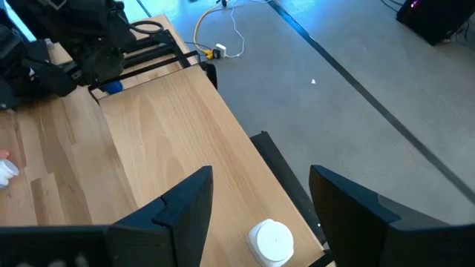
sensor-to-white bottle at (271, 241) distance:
10 inches
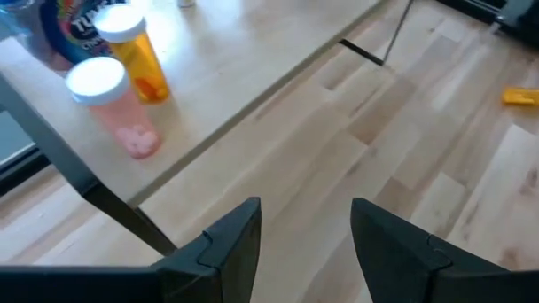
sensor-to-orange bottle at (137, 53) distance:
7 inches
